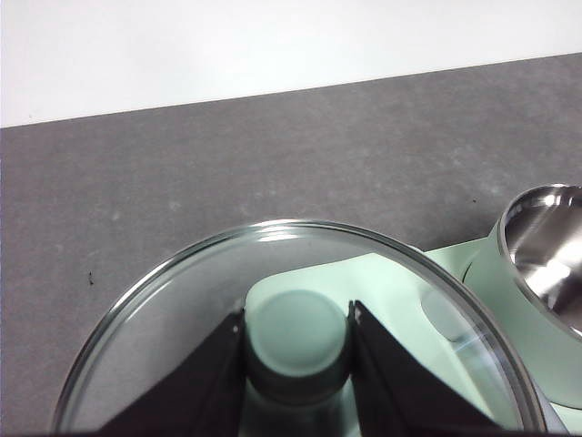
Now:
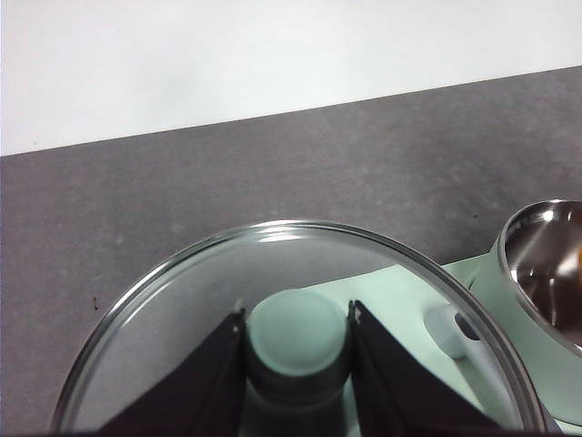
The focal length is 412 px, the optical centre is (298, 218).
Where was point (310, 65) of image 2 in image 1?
[312, 42]
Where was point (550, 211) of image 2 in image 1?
[551, 196]
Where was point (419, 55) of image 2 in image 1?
[423, 35]
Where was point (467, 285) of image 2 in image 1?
[465, 269]
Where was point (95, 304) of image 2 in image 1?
[90, 279]
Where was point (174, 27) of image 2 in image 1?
out of view
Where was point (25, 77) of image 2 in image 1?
[19, 47]
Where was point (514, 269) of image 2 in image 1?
[513, 252]
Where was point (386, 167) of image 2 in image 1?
[386, 150]
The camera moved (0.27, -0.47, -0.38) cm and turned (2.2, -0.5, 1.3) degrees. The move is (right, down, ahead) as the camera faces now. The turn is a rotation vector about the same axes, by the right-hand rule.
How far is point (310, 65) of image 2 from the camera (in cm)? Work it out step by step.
Match in image 1: (312, 42)
Lens distortion: small
Without the rotation = (312, 42) rotated by (-2.2, 0.5, -1.3) degrees = (312, 60)
Shift in y = 60 - 65 = -5 px, too small to triangulate
Estimated depth ≈ 62.6 cm
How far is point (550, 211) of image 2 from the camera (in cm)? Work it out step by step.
Match in image 1: (551, 196)
Lens distortion: small
Without the rotation = (551, 196) rotated by (-2.2, 0.5, -1.3) degrees = (555, 206)
Shift in x = 555 - 550 = 5 px, too small to triangulate
Estimated depth ≈ 34.2 cm
